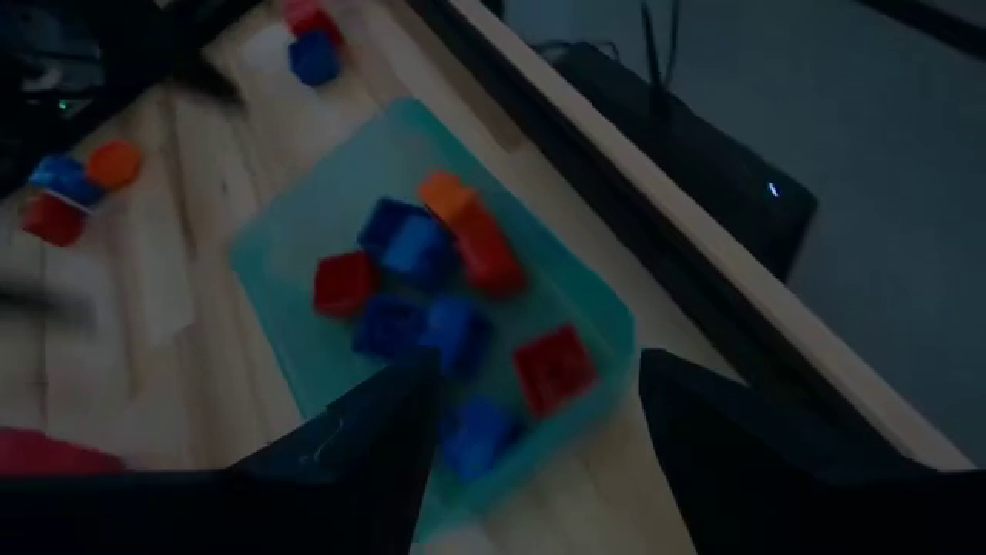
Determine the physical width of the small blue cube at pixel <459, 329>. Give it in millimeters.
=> 32 millimeters
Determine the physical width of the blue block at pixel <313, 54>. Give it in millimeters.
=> 36 millimeters
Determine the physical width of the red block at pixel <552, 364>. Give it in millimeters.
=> 31 millimeters
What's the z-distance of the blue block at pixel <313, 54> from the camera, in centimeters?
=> 39 centimeters
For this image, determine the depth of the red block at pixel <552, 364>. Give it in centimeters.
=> 22 centimeters
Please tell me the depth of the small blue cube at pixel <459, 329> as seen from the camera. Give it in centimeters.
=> 23 centimeters
